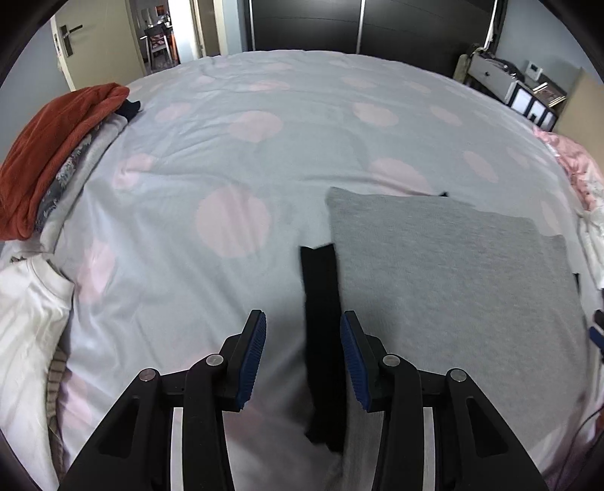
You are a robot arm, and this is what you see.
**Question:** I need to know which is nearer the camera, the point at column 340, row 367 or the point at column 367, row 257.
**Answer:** The point at column 340, row 367.

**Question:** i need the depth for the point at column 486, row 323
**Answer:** 14.6 cm.

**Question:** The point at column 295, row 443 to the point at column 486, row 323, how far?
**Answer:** 17.2 cm.

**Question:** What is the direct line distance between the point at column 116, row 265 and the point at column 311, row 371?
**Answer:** 18.8 cm.

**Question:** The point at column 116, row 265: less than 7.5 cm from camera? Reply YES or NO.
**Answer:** NO.

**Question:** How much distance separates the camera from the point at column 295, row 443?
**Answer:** 11.2 cm.

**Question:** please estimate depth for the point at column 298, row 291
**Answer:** 15.9 cm.

